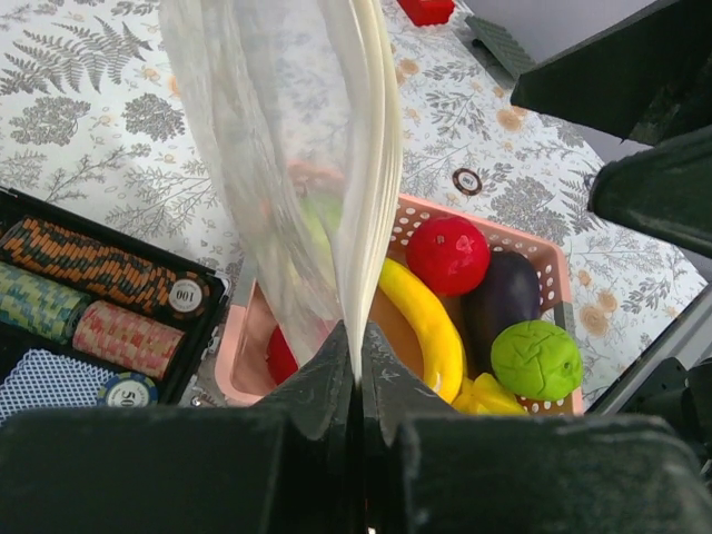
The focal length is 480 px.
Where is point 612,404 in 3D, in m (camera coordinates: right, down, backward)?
(0.277, 0.149, -0.507)

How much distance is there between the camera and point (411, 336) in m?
0.456

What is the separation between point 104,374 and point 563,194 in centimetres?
57.5

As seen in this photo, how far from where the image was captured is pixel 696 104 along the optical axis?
7.13 inches

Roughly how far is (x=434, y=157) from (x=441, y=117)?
7.4 centimetres

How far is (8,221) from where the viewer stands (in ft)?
1.235

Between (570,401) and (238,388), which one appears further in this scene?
(570,401)

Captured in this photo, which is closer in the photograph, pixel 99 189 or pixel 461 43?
pixel 99 189

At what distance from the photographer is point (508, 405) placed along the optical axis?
1.258 ft

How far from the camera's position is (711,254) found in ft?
0.357

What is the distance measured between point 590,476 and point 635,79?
192 millimetres

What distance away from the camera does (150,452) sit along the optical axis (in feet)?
0.104

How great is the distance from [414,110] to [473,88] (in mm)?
123

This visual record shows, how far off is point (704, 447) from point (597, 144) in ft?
1.519

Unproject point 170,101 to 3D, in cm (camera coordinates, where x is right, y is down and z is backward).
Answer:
(-19.5, -17.4, -50.7)

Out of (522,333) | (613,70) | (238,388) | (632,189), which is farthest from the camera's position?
(522,333)

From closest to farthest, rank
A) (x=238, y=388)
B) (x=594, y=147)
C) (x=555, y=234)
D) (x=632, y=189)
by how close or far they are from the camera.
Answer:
(x=632, y=189) < (x=238, y=388) < (x=555, y=234) < (x=594, y=147)

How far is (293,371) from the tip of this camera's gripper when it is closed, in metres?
0.224

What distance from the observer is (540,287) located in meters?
0.463

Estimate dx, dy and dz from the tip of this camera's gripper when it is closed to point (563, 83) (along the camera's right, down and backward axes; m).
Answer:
(0.078, -0.090, -0.031)

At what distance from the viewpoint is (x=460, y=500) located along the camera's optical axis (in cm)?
3.0

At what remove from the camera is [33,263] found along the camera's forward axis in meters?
0.358

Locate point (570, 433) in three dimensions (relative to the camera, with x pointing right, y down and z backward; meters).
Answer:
(0.015, 0.011, -0.032)

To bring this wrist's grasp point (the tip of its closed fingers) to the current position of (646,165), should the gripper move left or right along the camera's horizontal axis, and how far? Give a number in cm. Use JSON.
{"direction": "right", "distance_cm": 6.3}

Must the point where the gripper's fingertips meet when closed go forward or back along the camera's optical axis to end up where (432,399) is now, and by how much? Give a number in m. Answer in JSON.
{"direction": "back", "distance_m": 0.065}

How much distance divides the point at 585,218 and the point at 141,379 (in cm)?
56.2

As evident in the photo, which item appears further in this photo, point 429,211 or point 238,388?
point 429,211
